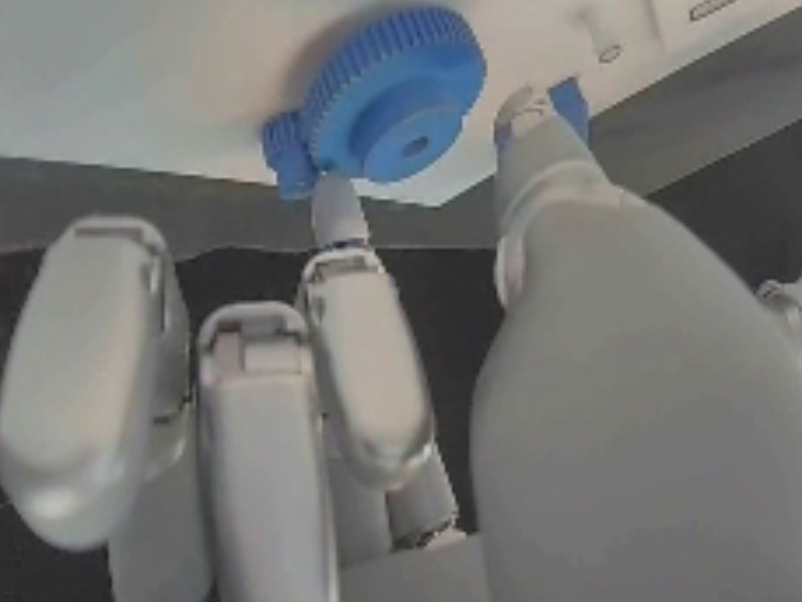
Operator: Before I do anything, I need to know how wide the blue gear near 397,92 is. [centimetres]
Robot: Best guess: 5.8cm.
